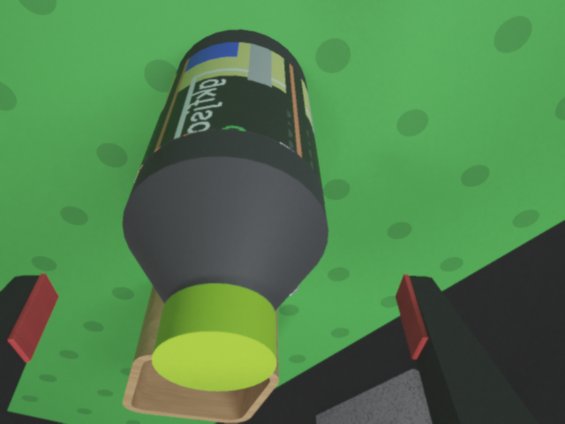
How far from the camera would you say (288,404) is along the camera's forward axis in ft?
8.814

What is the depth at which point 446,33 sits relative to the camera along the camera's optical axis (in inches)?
7.13

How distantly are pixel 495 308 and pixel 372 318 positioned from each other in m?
1.946

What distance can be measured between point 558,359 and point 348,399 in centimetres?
125.3

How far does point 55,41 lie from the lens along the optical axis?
7.06 inches

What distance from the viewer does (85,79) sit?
191mm

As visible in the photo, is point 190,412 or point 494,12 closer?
point 494,12

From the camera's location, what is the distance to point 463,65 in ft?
0.628

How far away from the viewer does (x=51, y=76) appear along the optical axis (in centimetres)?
19.0

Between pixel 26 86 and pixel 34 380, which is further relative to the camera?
pixel 34 380

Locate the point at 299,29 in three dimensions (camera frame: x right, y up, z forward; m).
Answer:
(0.007, 0.079, 0.179)

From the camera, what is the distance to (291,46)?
18.3cm

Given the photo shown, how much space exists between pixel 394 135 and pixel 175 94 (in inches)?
4.69

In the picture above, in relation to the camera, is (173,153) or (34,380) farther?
(34,380)

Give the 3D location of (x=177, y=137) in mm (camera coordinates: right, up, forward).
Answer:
(-31, 22, 120)

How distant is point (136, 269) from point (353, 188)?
16.0 cm

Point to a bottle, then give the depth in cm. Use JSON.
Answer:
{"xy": [228, 208], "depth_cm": 10.6}

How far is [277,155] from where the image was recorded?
0.383 feet
